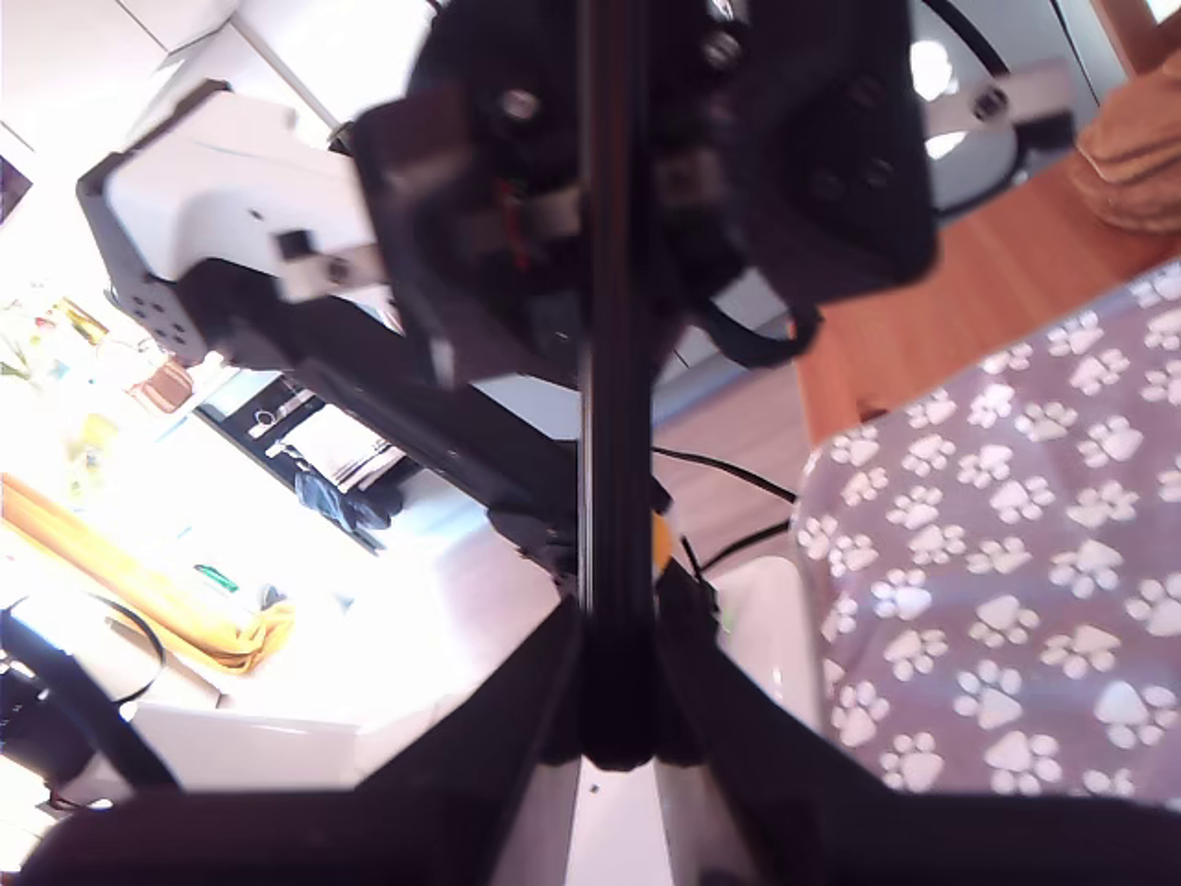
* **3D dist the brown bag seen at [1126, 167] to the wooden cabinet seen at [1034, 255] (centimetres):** 7.9
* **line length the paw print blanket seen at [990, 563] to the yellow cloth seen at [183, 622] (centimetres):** 281.4
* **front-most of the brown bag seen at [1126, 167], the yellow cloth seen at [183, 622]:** brown bag
